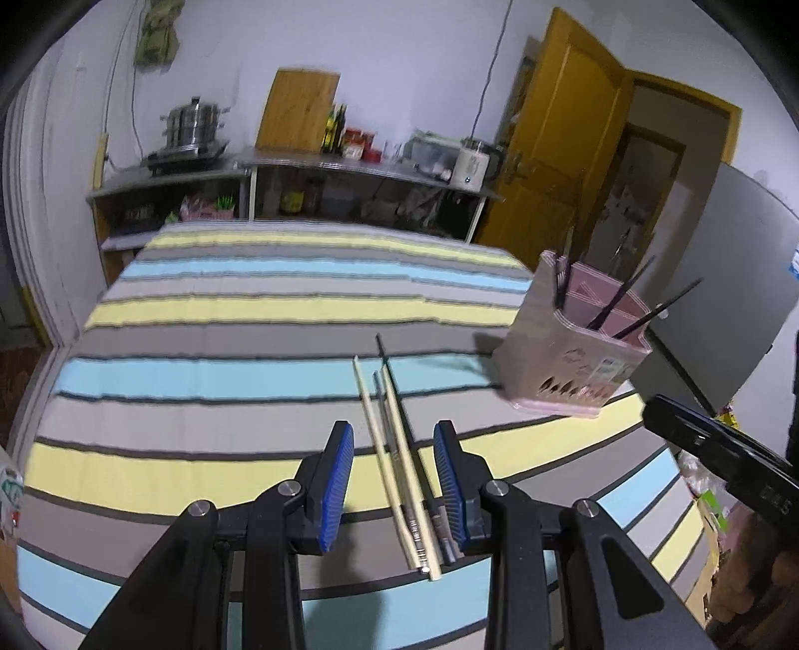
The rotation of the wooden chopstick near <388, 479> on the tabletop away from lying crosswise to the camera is 74 deg.
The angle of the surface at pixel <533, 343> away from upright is 2 deg.
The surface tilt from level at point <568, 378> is 89 deg.
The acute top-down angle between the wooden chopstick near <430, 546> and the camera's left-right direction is 78 deg.
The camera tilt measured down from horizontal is 36 deg.
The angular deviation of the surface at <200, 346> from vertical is 90 deg.
